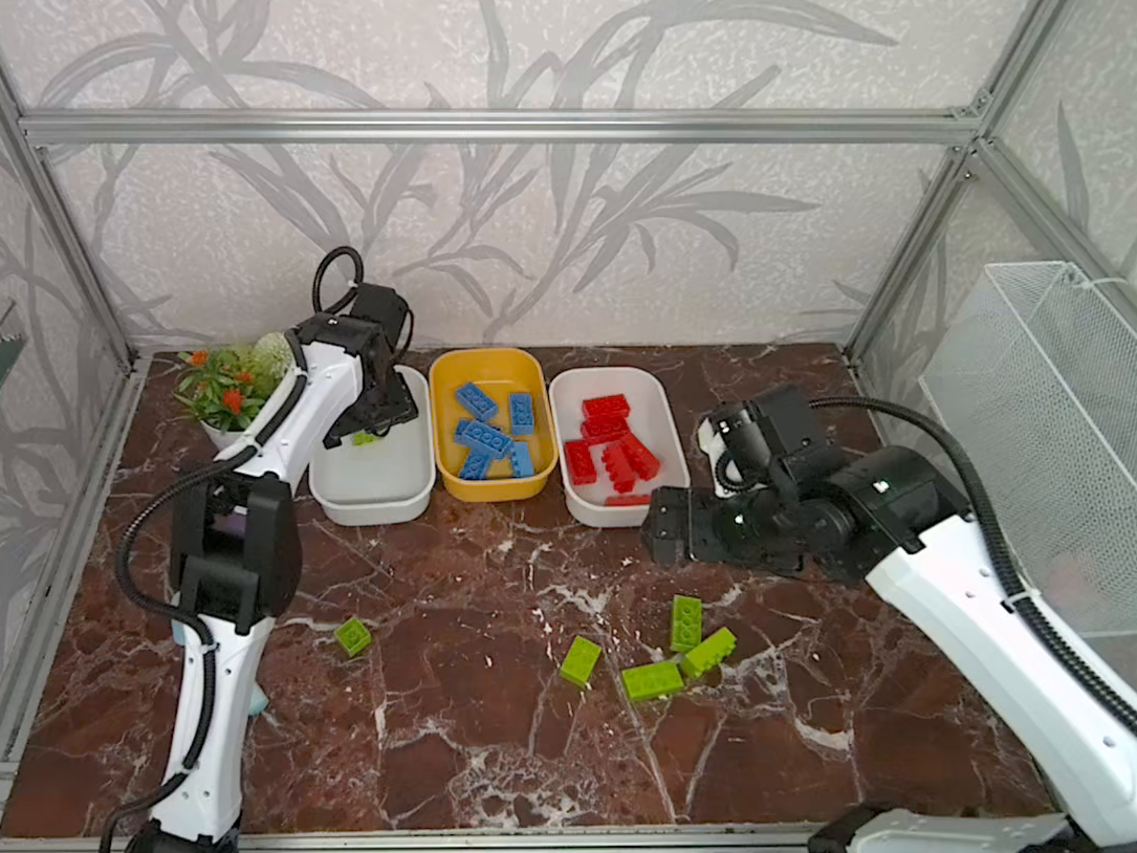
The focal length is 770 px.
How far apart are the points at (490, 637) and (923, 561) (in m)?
0.55
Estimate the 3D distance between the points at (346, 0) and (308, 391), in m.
0.48
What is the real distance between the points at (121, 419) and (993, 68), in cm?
125.0
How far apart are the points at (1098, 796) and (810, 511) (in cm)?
20.3
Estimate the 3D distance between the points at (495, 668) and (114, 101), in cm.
82.8
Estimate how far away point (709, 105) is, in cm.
96.6
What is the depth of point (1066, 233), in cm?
83.9
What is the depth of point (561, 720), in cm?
86.9
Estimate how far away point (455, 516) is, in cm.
103.7
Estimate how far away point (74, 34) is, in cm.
88.6
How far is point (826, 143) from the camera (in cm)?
101.2
